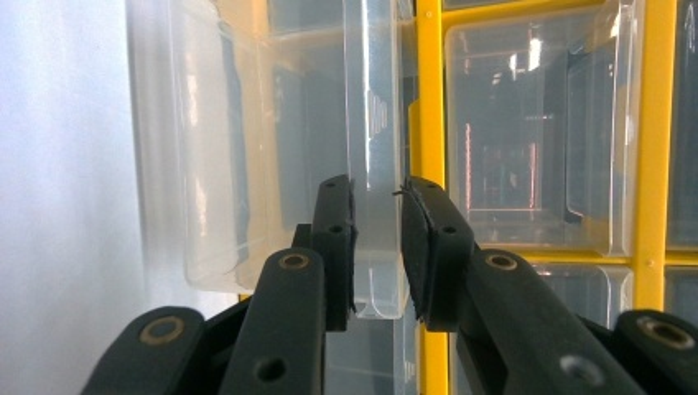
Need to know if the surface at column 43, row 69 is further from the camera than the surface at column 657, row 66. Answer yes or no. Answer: No
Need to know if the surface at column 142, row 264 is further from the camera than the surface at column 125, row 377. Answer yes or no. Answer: Yes
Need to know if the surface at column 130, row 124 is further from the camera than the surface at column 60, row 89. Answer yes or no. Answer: Yes
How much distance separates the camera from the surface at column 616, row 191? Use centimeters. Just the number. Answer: 16.2
